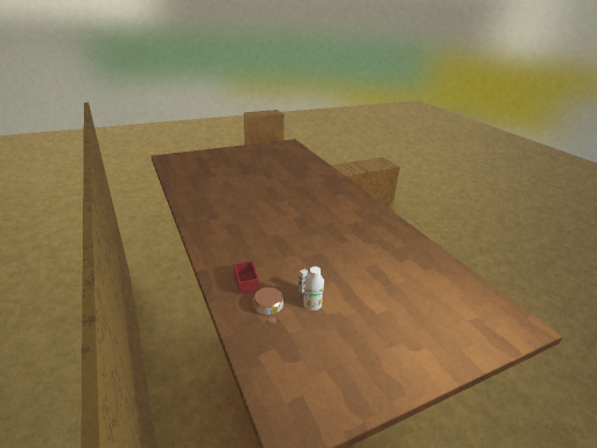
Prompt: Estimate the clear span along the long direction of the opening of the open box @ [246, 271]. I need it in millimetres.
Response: 85

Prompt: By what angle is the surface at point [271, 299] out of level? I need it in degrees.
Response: 2

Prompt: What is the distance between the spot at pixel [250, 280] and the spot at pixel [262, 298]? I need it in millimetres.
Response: 77

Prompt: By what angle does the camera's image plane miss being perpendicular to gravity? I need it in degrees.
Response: 59

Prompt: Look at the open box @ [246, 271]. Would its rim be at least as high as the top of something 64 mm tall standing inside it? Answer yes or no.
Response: No.

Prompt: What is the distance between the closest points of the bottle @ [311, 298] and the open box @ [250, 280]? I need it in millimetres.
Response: 140

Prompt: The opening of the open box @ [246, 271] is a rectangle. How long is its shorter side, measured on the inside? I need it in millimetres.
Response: 51

